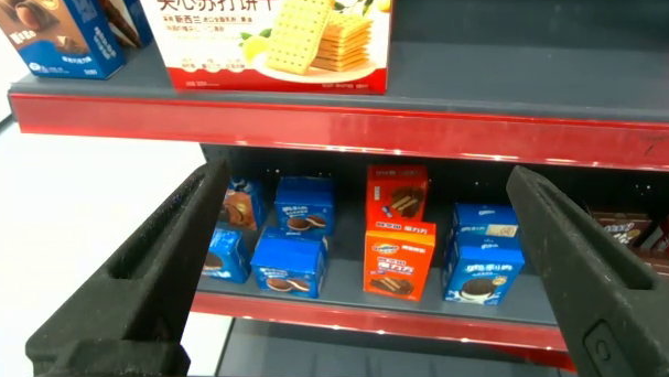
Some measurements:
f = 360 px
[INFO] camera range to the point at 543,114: 31.8 centimeters.
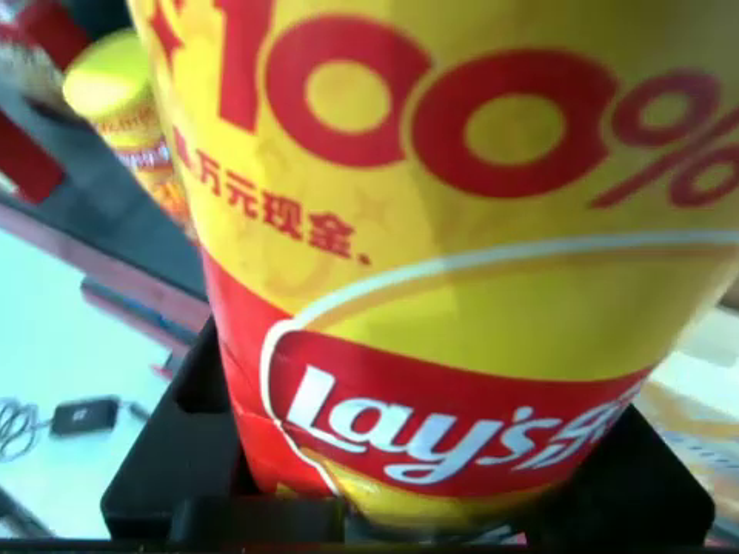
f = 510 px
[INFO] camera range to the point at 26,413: 135.2 centimeters.
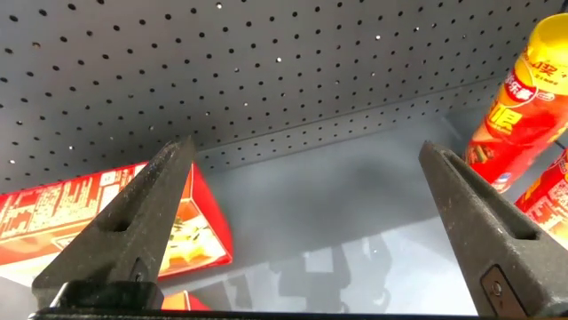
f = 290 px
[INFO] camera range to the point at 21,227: 24.3 centimeters.
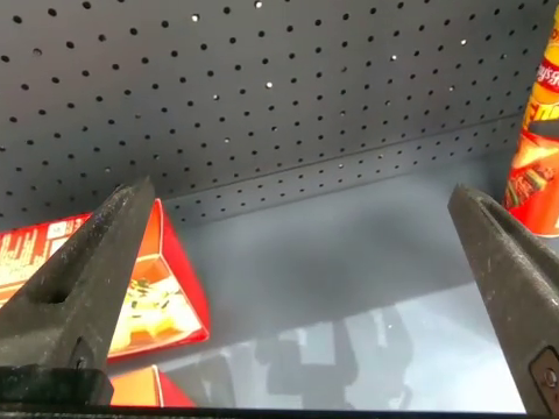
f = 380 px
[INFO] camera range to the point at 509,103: 45.9 centimeters.
